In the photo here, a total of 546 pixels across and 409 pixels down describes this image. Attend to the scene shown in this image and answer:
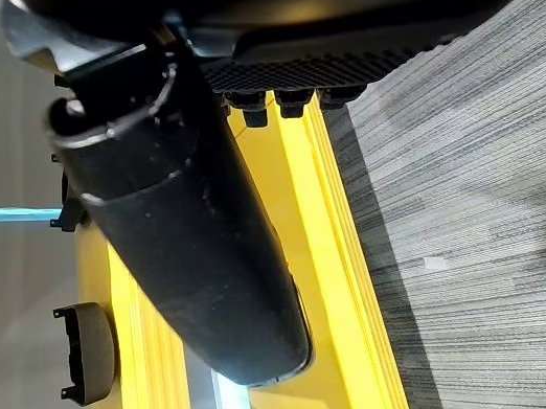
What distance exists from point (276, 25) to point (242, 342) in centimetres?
8.3

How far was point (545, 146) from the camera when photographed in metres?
0.599

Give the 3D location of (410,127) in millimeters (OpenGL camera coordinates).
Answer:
(343, 195, -800)

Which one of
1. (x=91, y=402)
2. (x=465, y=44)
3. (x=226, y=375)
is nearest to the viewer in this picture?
(x=226, y=375)

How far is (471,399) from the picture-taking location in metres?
0.686

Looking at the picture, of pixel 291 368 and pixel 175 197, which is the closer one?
pixel 175 197

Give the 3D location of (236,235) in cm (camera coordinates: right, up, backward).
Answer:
(-0.8, -0.7, -7.4)

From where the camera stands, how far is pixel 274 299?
3.53 inches

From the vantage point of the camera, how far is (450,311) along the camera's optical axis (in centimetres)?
72.4

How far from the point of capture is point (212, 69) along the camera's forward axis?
0.069 meters

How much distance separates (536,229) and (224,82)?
2.419ft

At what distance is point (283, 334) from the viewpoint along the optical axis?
0.098 metres

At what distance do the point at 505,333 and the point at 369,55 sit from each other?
0.777 metres

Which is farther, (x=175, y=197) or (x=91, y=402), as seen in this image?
(x=91, y=402)

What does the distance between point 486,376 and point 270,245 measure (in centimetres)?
80.5

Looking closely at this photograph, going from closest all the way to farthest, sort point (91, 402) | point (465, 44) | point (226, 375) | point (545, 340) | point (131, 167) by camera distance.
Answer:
point (131, 167) → point (226, 375) → point (91, 402) → point (545, 340) → point (465, 44)

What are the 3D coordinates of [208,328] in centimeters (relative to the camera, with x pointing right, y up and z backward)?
(-1.8, -3.5, -8.9)

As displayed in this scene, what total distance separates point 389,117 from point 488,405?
2.230 ft

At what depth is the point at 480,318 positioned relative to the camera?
0.677 meters

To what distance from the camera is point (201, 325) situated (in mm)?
88

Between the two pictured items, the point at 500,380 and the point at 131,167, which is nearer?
the point at 131,167

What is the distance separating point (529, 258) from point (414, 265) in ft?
0.736

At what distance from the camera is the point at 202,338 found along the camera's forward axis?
9.2 centimetres
